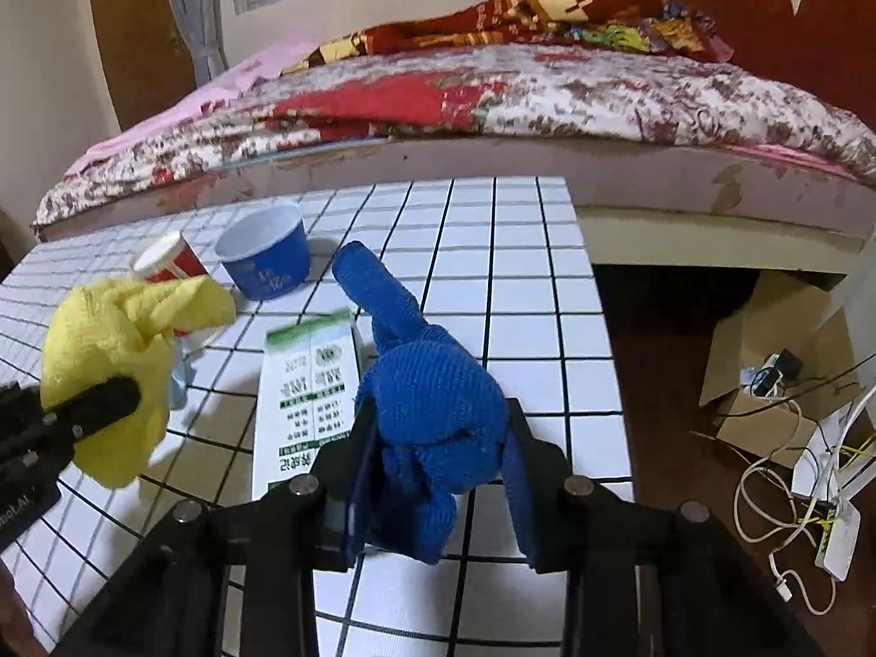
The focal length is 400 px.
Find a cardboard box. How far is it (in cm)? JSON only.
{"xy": [768, 315], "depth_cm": 60.9}
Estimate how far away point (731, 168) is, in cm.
40.3
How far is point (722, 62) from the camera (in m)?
0.77
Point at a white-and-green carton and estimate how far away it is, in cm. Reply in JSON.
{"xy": [309, 368], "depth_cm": 18.7}
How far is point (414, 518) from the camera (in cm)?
9.5
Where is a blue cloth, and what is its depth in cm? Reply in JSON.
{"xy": [441, 412], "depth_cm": 9.8}
